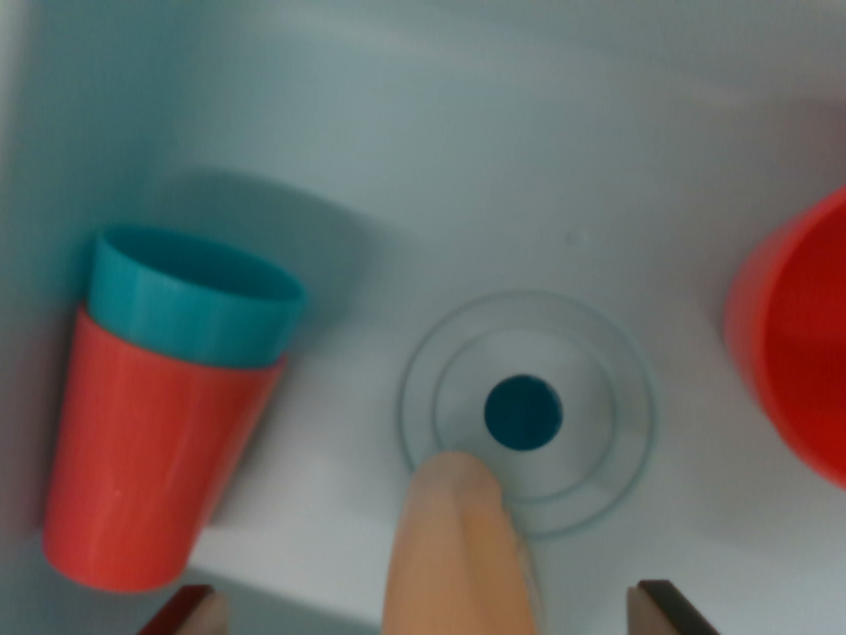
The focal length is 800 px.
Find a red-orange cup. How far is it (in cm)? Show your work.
Pixel: (146, 457)
Opposite edges: (58, 440), (225, 483)
Size in pixels = √((225 - 58)² + (483 - 440)²) = 172 px
Physical size ≈ 3.4 cm
Depth = focal length · physical size / size in pixels = 800 · 3.4 / 172 = 15.8 cm
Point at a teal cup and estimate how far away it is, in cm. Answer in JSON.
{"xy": [192, 295], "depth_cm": 14.7}
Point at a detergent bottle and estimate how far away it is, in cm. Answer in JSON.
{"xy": [458, 549], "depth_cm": 14.2}
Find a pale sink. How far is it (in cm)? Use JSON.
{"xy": [397, 144], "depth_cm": 18.1}
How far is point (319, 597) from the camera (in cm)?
19.7
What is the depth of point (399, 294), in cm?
18.6
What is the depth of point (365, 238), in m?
0.184
